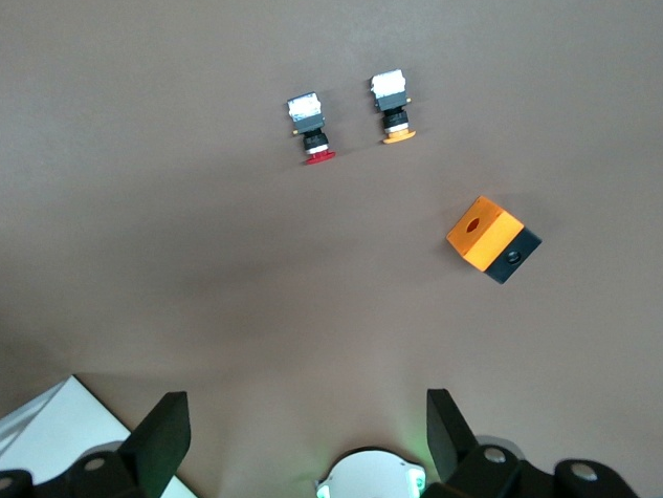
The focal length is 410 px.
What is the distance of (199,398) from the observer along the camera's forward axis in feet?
2.071

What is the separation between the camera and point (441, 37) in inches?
17.99

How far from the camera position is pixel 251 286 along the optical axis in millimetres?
565

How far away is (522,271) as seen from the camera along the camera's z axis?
56.6cm

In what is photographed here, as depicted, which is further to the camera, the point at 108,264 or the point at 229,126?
the point at 108,264

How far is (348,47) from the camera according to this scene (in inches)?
18.06

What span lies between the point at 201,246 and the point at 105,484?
465mm

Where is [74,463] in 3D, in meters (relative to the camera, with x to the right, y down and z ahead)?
(-0.067, 0.056, 0.105)

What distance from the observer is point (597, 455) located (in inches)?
27.43

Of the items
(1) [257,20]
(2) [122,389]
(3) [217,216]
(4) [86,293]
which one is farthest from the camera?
(2) [122,389]

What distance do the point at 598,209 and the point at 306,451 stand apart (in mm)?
578

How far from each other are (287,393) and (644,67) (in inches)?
25.27

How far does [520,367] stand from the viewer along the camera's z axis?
625 millimetres

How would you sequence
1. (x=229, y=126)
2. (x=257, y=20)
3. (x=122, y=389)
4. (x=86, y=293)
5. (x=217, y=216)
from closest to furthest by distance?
(x=257, y=20), (x=229, y=126), (x=217, y=216), (x=86, y=293), (x=122, y=389)

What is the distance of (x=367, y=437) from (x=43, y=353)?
51.5 cm

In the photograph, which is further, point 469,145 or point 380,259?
point 380,259

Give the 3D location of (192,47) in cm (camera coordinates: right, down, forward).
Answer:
(-15.7, -22.7, 45.5)

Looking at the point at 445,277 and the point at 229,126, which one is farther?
the point at 445,277

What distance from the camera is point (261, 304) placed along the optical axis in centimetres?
57.5

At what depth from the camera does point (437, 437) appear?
139 millimetres

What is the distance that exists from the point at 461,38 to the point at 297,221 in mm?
290

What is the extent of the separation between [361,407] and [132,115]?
1.729 ft

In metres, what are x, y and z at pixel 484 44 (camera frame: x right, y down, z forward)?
(0.175, -0.234, 0.460)
